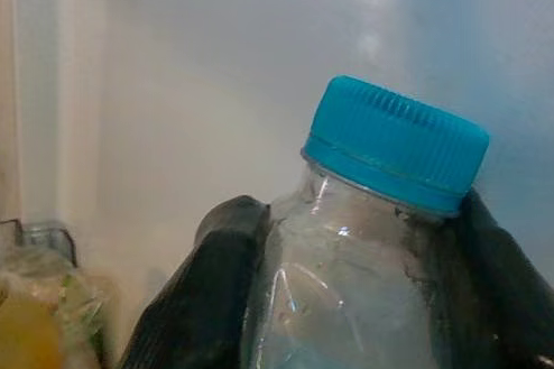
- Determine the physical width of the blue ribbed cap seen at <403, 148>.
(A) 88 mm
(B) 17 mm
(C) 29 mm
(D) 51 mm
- (B) 17 mm
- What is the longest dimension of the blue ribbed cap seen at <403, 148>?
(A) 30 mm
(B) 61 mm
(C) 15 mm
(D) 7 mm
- (A) 30 mm
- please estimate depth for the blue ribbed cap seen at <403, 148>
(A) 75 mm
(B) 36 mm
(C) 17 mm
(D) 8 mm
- (A) 75 mm
